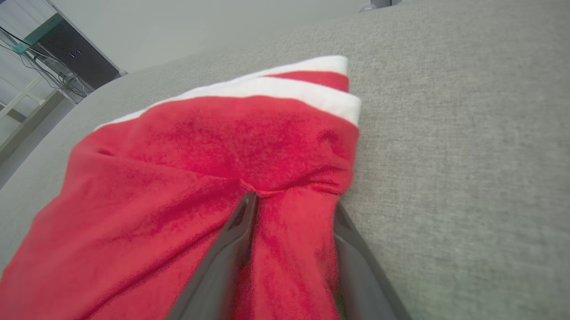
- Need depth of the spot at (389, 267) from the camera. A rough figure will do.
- 8 centimetres.
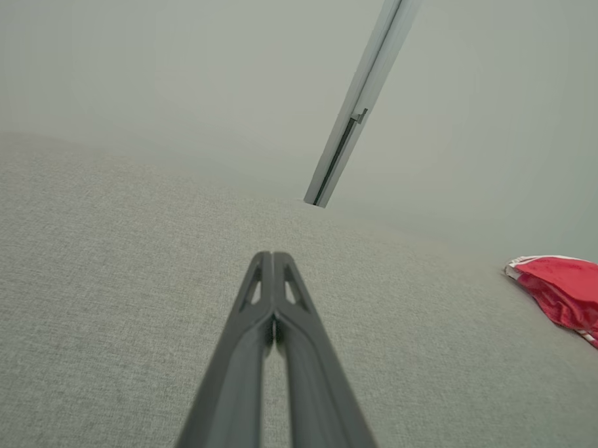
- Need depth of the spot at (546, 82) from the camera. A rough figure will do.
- 76 centimetres.
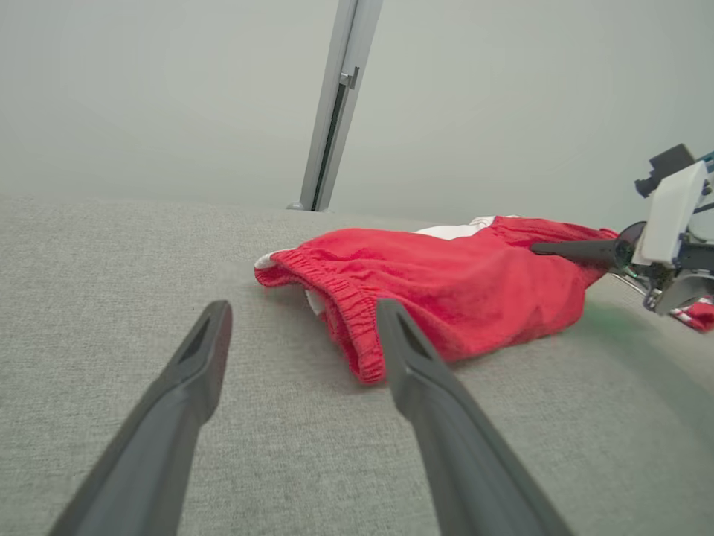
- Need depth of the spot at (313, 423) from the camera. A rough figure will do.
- 19 centimetres.
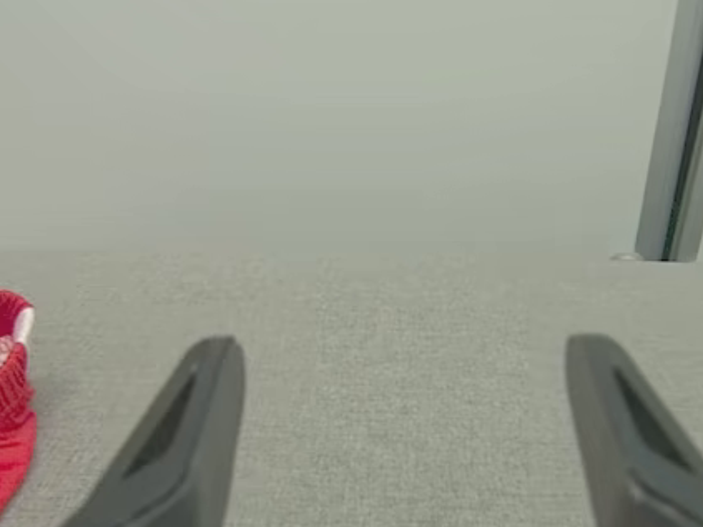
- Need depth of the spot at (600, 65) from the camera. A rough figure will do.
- 77 centimetres.
